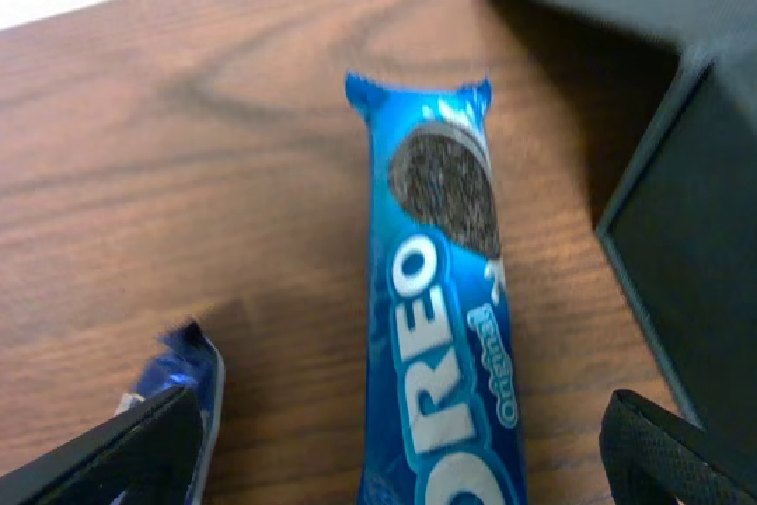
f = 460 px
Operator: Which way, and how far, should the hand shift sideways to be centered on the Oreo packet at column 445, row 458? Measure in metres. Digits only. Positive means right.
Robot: 0.012
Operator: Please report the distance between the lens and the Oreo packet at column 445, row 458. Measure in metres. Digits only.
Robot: 0.108
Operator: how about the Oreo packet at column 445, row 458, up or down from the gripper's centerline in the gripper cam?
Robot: down
